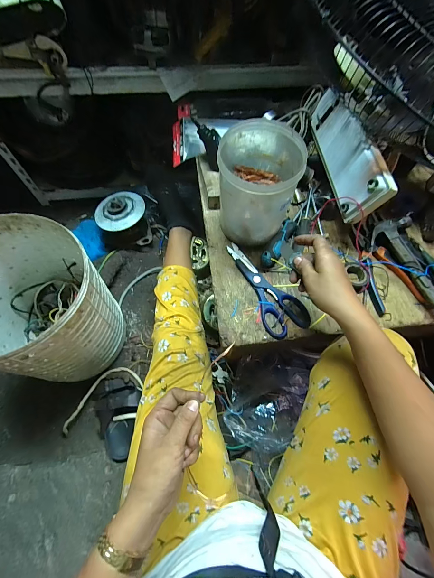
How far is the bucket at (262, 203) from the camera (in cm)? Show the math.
Edge pixels: (260, 118), (260, 245)
Real size across the view ≈ 22.8 cm
Size in pixels = 245 − 118 = 127 px
Focal length ≈ 270 px
Distance = focal length × real size ÷ size in pixels = 270 × 22.8 ÷ 127 = 48.5 cm
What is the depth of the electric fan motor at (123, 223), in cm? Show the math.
Edge pixels: (123, 191), (123, 249)
Real size across the view ≈ 18.5 cm
Size in pixels = 249 − 191 = 58 px
Distance = focal length × real size ÷ size in pixels = 270 × 18.5 ÷ 58 = 86.1 cm
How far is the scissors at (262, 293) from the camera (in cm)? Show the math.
Edge pixels: (233, 243), (281, 340)
Real size across the view ≈ 20.5 cm
Size in pixels = √((281 − 233)² + (340 − 243)²) = 108 px
Distance = focal length × real size ÷ size in pixels = 270 × 20.5 ÷ 108 = 51.2 cm
